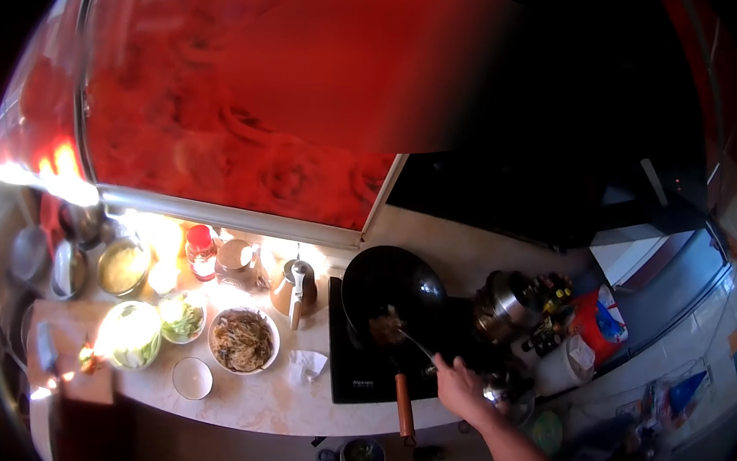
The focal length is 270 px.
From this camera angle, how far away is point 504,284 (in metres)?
0.70

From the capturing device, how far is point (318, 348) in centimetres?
68.3

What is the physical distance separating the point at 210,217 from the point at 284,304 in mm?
482

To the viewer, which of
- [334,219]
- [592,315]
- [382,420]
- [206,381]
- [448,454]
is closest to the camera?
[334,219]

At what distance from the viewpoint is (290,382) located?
585mm

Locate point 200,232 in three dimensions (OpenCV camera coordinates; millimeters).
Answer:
(-465, 0, 631)

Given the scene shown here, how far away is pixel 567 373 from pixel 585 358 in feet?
0.28

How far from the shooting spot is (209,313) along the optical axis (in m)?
0.64

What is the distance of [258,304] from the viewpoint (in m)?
0.73

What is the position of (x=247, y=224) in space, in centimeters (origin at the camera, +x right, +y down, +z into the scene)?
(-15.3, -0.9, 31.1)

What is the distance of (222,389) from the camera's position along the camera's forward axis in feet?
1.75

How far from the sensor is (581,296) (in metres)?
0.78

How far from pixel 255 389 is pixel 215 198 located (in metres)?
0.55

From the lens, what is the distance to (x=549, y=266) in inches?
38.13

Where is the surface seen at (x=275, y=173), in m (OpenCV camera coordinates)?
(-0.094, -0.057, 0.251)

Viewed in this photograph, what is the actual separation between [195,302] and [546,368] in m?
1.17

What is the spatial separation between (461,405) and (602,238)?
27.86 inches

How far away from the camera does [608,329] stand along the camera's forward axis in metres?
0.65

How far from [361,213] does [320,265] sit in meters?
0.60

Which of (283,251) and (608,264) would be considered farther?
(283,251)

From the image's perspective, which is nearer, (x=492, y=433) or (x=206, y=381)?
(x=492, y=433)

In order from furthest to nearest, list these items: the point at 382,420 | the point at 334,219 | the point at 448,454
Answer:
1. the point at 448,454
2. the point at 382,420
3. the point at 334,219
